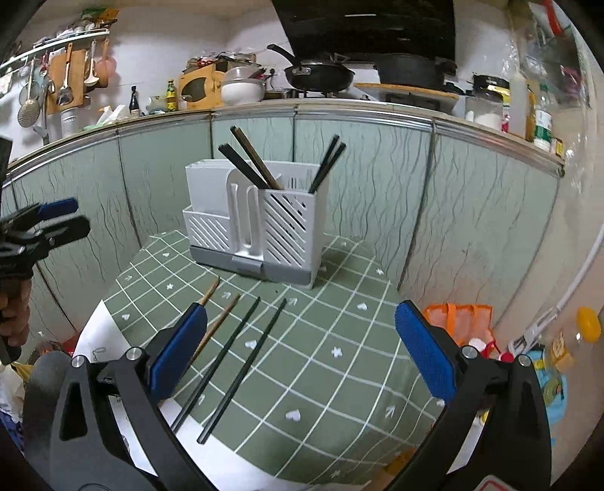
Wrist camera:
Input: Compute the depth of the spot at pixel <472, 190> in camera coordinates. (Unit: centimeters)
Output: 49.6 cm
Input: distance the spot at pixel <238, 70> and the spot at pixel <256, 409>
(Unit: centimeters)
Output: 109.1 cm
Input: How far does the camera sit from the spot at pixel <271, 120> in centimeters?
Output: 75.5 cm
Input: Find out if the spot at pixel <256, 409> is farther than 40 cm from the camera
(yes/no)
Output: no
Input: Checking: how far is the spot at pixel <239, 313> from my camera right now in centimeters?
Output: 32.3 cm
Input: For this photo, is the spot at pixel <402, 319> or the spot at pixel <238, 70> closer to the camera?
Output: the spot at pixel <402, 319>
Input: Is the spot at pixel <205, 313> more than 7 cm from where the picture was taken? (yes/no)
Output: yes
